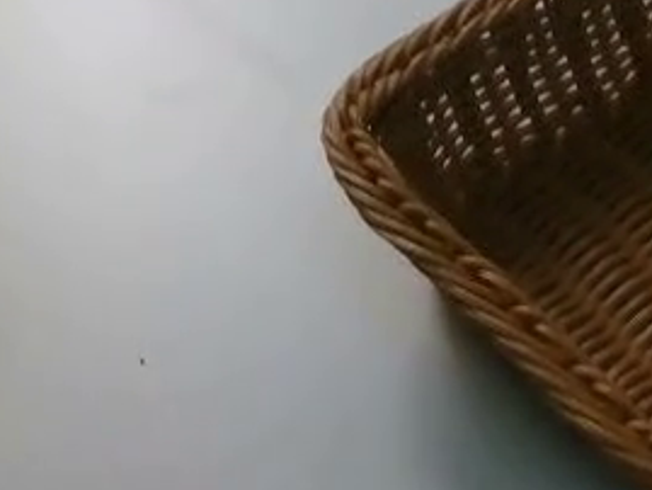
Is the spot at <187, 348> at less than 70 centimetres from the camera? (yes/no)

yes

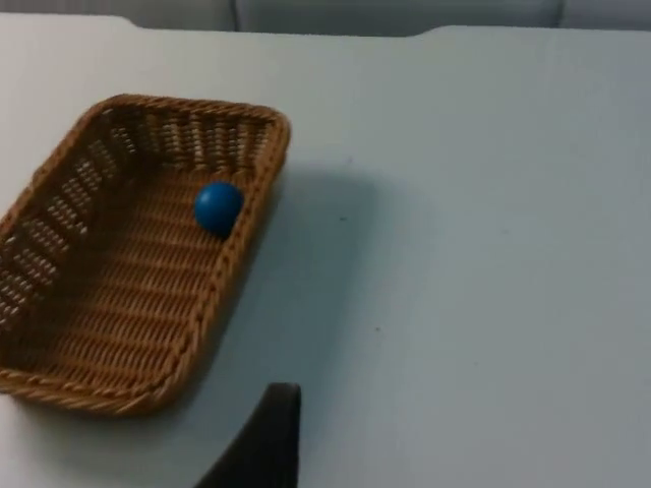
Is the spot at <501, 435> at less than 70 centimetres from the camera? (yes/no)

yes

